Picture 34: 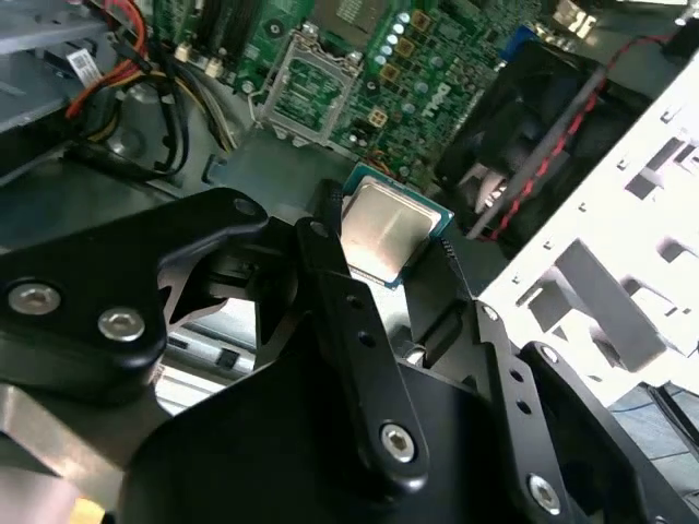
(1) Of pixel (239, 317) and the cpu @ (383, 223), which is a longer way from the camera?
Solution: Measured from the camera, the farther of pixel (239, 317) and the cpu @ (383, 223) is pixel (239, 317).
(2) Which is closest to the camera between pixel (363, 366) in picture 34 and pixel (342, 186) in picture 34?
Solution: Between pixel (363, 366) in picture 34 and pixel (342, 186) in picture 34, the one closer to the camera is pixel (363, 366) in picture 34.
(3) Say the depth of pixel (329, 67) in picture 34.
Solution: The distance between the lens and pixel (329, 67) in picture 34 is 29.8 centimeters.
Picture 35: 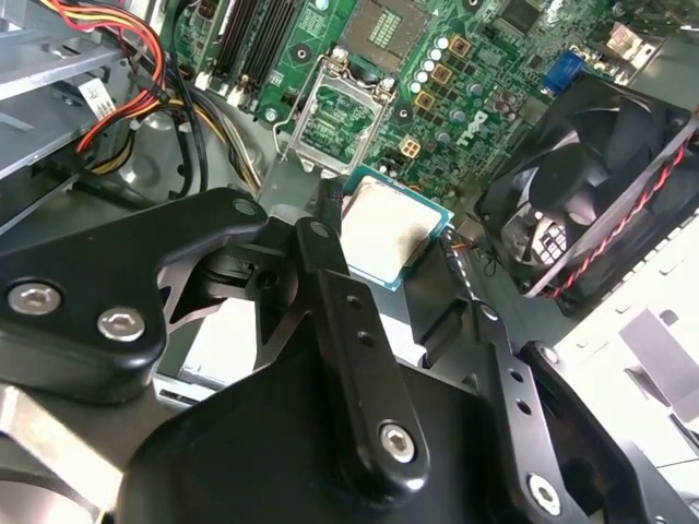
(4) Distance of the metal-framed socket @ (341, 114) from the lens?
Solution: Along the camera's viewing axis, the metal-framed socket @ (341, 114) is 28.7 centimeters out.
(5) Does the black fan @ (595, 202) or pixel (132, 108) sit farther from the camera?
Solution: In this photo, of the black fan @ (595, 202) and pixel (132, 108), the more distant one is pixel (132, 108).
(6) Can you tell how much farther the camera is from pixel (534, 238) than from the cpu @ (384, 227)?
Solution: The offset in depth of pixel (534, 238) relative to the cpu @ (384, 227) is 6.9 centimeters.
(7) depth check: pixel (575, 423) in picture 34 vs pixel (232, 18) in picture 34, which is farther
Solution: Of pixel (575, 423) in picture 34 and pixel (232, 18) in picture 34, the more distant from the viewpoint is pixel (232, 18) in picture 34.
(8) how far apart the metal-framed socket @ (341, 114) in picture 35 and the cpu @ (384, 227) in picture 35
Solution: Going straight from the metal-framed socket @ (341, 114) in picture 35 to the cpu @ (384, 227) in picture 35 covers 16.5 centimeters.
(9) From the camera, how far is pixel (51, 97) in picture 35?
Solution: From where the picture was taken, pixel (51, 97) in picture 35 is about 27.1 centimeters away.
